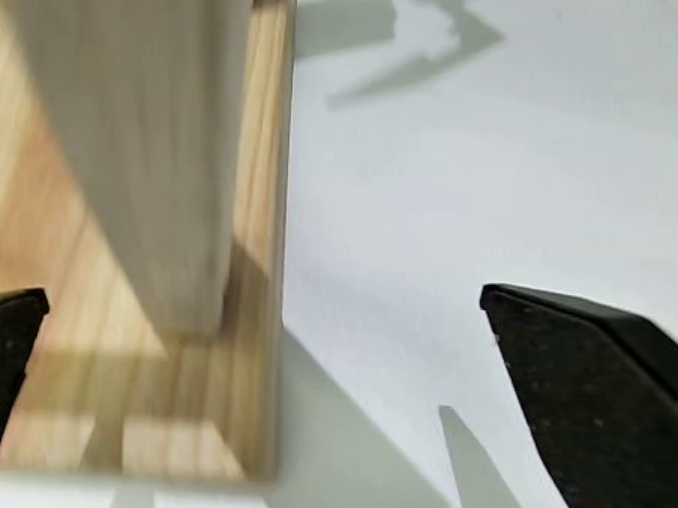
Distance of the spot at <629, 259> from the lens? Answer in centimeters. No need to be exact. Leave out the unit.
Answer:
17
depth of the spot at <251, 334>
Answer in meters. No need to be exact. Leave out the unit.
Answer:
0.14
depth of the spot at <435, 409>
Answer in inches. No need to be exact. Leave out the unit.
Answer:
6
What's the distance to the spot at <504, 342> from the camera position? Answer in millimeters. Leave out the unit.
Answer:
93
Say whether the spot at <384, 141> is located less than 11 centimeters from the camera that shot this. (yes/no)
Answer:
no
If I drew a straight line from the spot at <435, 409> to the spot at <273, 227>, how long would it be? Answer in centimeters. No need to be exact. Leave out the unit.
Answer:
8
